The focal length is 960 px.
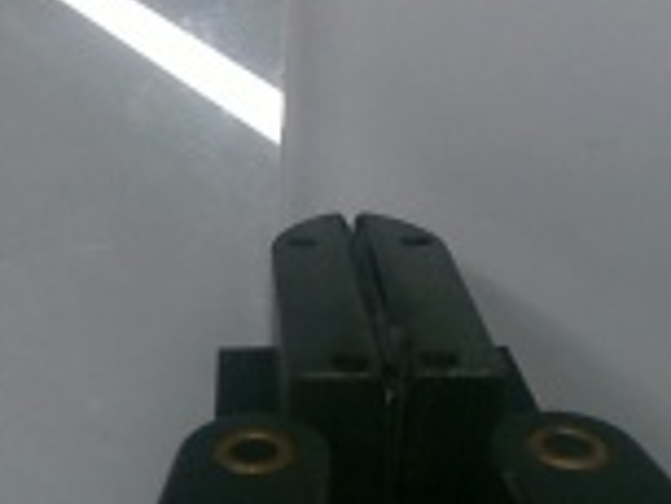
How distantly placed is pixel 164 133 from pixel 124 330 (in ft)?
0.108

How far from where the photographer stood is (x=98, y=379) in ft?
0.451

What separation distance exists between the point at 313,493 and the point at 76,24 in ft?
0.375

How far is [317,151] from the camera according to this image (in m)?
0.151

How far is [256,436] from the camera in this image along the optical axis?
2.97 inches

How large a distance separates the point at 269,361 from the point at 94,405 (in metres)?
0.053

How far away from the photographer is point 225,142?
0.496ft

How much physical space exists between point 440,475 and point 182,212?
0.076 metres

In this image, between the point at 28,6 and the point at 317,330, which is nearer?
the point at 317,330

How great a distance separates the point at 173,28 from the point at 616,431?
0.355 feet

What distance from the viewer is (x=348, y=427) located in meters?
0.081

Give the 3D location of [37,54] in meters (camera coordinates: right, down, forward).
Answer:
(-0.050, -0.033, 0.157)

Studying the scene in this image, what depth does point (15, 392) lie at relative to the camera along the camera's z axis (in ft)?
0.448

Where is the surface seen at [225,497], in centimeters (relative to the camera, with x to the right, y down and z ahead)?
(-0.8, 1.8, 6.9)

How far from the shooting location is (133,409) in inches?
5.21

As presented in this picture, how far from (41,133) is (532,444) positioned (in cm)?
10.5

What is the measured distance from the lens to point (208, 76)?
0.155 meters

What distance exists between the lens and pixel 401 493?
0.272 ft

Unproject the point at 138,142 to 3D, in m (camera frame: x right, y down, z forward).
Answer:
(-0.032, -0.018, 0.151)
